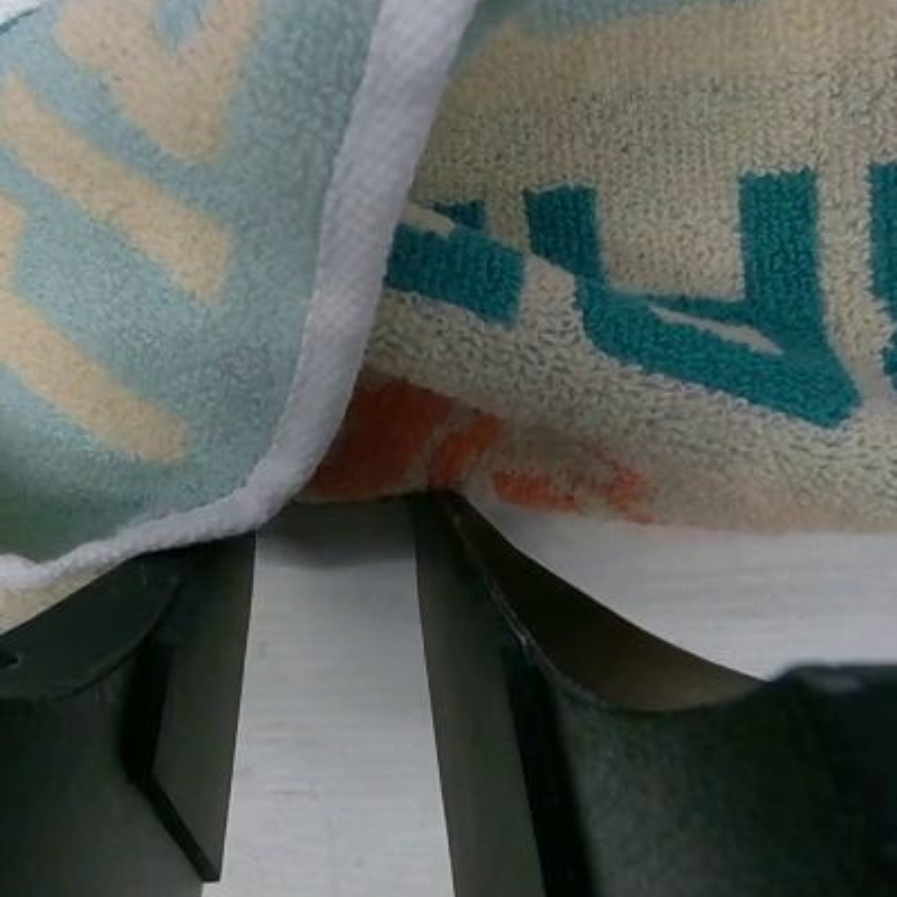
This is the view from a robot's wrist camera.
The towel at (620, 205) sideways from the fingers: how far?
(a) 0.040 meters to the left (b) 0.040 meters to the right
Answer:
(b)
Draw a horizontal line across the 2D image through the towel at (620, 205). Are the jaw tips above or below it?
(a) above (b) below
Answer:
(b)
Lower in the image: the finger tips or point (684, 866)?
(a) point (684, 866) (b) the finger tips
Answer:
(a)
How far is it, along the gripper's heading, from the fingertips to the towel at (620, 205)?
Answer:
0.017 meters
